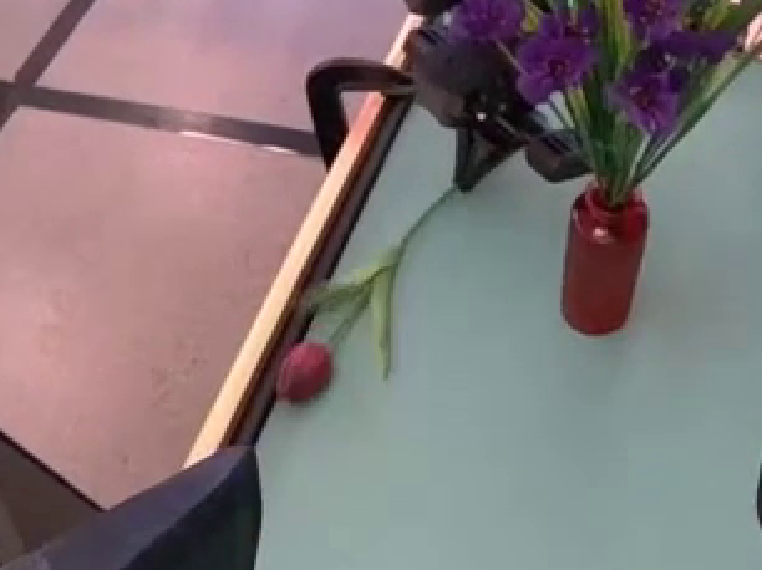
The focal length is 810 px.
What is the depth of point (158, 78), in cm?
204.8
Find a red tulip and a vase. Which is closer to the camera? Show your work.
Red tulip: pixel (310, 364), depth ≈ 58.3 cm
Vase: pixel (608, 230), depth ≈ 51.5 cm
Depths: 51.5 < 58.3
Answer: vase
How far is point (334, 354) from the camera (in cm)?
61.2
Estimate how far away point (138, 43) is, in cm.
212.9
